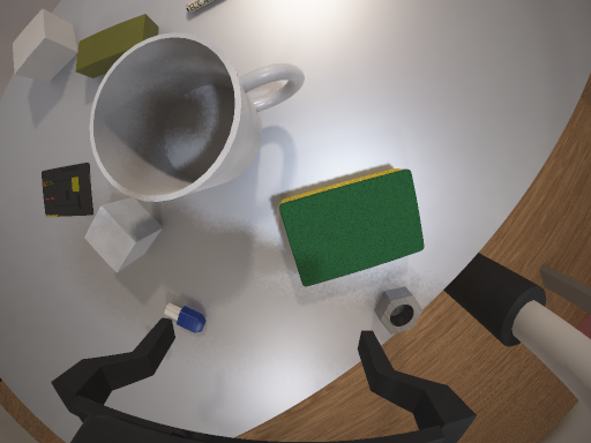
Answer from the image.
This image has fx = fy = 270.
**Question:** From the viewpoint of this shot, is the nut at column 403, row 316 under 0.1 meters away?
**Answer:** No

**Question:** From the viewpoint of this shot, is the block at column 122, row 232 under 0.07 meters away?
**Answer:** No

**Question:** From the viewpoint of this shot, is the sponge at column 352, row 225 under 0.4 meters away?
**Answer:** Yes

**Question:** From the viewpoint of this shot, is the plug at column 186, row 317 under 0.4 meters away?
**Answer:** Yes

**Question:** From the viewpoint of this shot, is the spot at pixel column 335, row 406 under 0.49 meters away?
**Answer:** No

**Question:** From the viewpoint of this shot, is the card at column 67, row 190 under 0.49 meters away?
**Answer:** Yes

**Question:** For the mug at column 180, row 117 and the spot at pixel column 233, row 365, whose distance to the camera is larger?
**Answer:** The spot at pixel column 233, row 365

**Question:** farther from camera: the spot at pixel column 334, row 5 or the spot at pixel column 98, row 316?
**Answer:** The spot at pixel column 98, row 316

